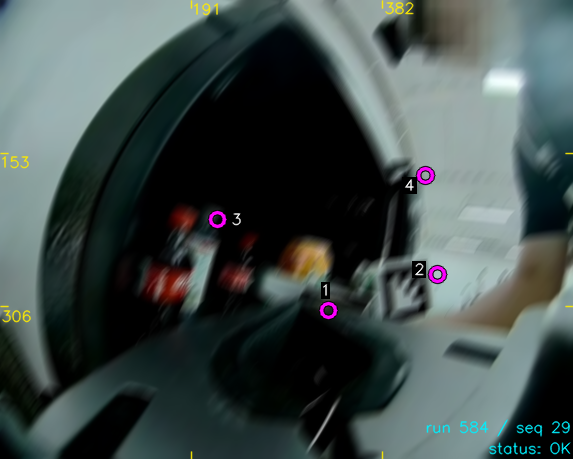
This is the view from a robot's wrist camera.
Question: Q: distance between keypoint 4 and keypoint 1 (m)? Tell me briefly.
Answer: In the real scene, keypoint 4 and keypoint 1 are separated by 3.568 metres, point to point.

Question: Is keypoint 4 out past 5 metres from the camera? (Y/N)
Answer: N.

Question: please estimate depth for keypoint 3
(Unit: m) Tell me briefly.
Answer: The distance from the camera to keypoint 3 is 0.268 metres.

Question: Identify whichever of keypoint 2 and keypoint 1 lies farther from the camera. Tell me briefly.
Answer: Seen from the camera, of keypoint 2 and keypoint 1 the further one is keypoint 2.

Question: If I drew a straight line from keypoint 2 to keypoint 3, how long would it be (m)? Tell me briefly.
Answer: From keypoint 2 to keypoint 3 it is 6.654 metres.

